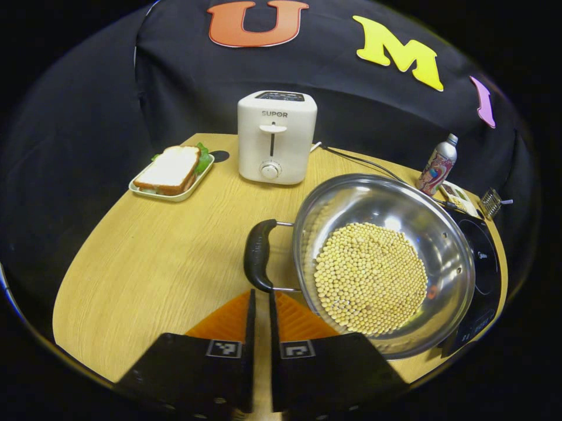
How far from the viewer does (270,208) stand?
277mm

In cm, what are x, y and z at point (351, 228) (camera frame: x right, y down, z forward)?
(9.8, 2.8, 24.7)

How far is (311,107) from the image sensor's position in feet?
0.732

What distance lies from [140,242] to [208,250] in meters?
0.105

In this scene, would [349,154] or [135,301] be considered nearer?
[135,301]

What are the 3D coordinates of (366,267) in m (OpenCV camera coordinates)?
(0.108, 0.080, 0.209)

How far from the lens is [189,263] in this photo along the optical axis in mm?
195

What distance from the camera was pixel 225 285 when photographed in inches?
7.21

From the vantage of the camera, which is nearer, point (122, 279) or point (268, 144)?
point (122, 279)

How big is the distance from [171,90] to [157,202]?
44.2cm

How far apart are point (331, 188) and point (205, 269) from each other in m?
0.182

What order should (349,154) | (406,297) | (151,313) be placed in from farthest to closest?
1. (349,154)
2. (406,297)
3. (151,313)

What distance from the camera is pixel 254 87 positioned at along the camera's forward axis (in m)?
0.416

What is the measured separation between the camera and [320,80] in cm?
39.8

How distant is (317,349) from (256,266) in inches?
3.61

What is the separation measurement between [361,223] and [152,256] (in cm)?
29.0

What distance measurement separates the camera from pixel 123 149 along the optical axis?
39.6 cm

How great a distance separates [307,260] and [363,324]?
0.108 meters

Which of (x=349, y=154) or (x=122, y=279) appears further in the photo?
(x=349, y=154)

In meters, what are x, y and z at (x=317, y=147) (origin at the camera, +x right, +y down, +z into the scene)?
(0.092, -0.181, 0.442)

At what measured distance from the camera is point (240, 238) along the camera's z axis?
0.232 meters

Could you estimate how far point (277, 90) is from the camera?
42.5cm

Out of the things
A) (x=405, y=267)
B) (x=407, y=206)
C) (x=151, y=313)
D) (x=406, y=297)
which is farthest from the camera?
(x=407, y=206)
